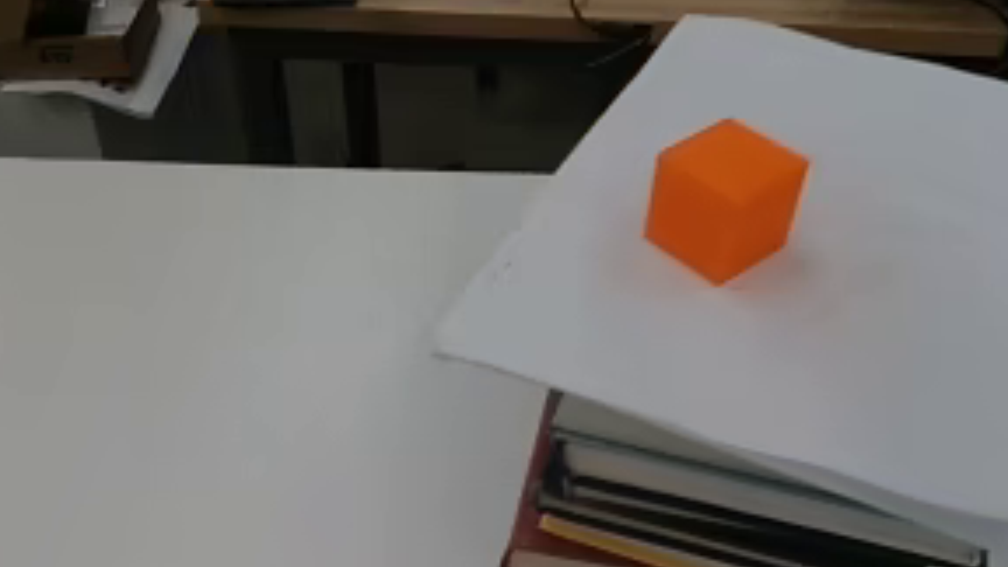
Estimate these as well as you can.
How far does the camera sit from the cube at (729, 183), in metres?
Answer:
0.385 metres
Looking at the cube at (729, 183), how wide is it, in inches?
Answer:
2.3 inches
